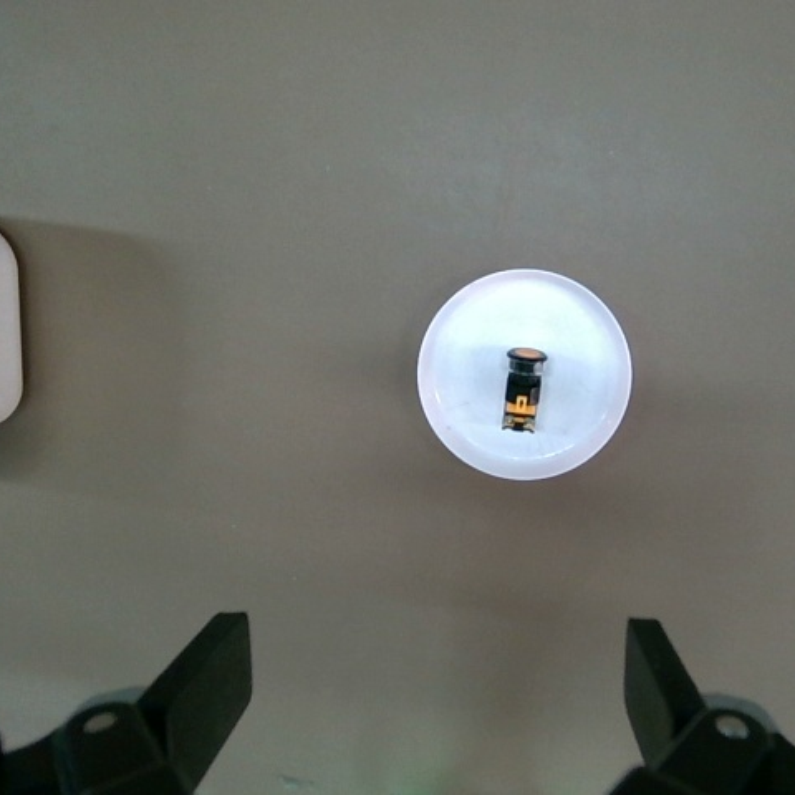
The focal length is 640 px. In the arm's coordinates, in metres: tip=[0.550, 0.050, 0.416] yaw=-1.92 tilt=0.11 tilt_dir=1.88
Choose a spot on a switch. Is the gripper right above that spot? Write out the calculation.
Switch: pixel (524, 386)
Going straight down, the gripper lands at: (509, 387)
Gap right in the image ≈ 0.012 m
Gap up in the image ≈ 0.001 m
Image right, in the arm's axes = (cos(yaw), sin(yaw)) = (cos(-1.92), sin(-1.92)) = (-0.342, -0.940)
Image up, in the arm's axes = (-sin(yaw), cos(yaw)) = (0.940, -0.342)
Move = gap right × image right + gap up × image up = 0.012 × (-0.342, -0.940) + 0.001 × (0.940, -0.342) = (-0.003, -0.012) m
Target = tip + move = (0.550, 0.050) + (-0.003, -0.012) = (0.547, 0.038) m
Length of the move = √((-0.003)² + (-0.012)²) = 0.012 m
Lined up (within 0.02 m)? 0.012 < 0.02, so yes
